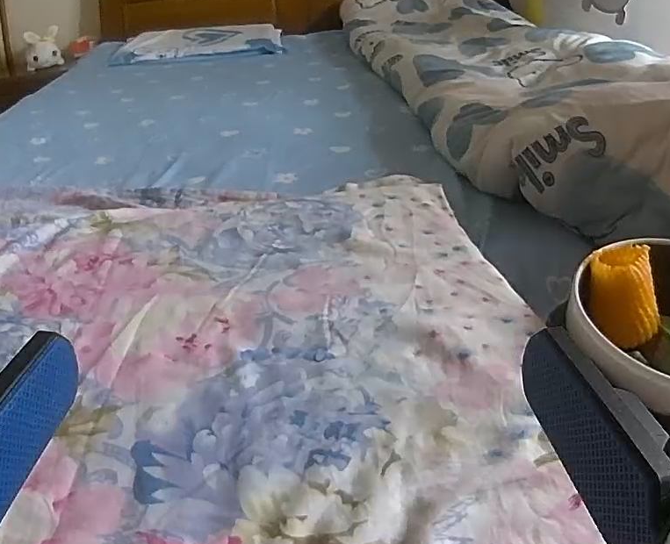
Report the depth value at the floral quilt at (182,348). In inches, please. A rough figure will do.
15 inches
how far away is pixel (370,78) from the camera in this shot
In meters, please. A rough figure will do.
1.43 meters
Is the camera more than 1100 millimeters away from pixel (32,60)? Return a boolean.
true
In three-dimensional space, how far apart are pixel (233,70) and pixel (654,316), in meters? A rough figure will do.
1.51 meters
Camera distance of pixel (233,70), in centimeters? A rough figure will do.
161 centimeters
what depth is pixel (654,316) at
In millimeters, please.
394 millimeters
